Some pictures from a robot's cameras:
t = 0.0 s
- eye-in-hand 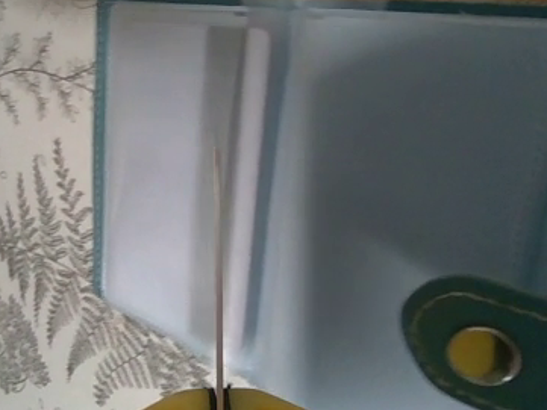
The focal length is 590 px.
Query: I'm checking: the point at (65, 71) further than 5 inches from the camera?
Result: Yes
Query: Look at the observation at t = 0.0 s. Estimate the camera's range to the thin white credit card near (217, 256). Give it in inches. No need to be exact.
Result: ~6 inches
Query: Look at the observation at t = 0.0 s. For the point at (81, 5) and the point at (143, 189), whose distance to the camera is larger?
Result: The point at (81, 5)
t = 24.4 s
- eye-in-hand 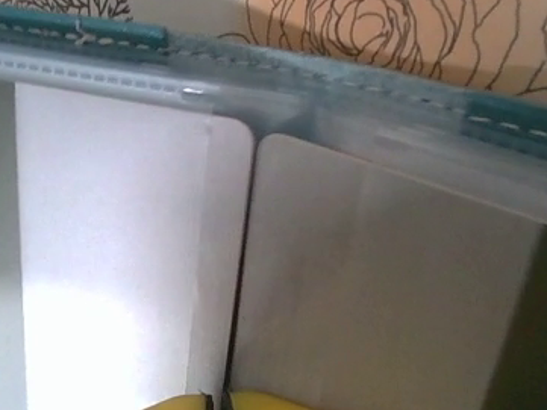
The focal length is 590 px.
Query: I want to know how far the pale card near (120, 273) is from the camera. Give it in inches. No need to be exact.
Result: ~4 inches
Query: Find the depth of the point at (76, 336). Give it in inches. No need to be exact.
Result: ~4 inches
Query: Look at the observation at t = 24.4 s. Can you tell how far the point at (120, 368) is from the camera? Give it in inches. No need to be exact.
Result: ~4 inches
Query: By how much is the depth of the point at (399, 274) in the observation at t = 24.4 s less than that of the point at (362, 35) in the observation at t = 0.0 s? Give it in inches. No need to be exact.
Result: 2 inches
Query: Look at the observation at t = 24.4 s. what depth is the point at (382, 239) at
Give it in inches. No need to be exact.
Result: ~3 inches
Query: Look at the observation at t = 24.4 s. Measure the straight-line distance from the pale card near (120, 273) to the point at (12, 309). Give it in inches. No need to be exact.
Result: ~1 inch
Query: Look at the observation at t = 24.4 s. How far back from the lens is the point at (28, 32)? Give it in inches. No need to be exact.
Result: ~3 inches
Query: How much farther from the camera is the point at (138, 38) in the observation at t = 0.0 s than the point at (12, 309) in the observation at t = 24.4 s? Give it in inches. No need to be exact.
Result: 3 inches
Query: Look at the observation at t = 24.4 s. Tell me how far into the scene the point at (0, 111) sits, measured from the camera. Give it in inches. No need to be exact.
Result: ~3 inches
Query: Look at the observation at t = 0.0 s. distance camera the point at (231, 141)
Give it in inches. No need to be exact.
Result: ~6 inches
